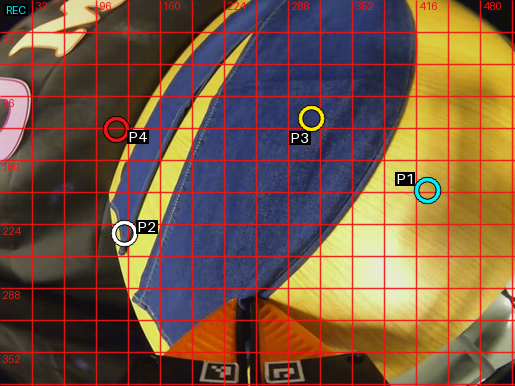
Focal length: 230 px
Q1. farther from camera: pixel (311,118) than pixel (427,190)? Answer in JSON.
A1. {"result": true}

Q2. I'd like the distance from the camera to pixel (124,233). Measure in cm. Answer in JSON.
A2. {"result_cm": 34.9}

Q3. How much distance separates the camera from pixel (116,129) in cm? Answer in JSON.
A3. {"result_cm": 56.2}

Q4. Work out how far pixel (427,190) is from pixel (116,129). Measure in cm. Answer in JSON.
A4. {"result_cm": 73.5}

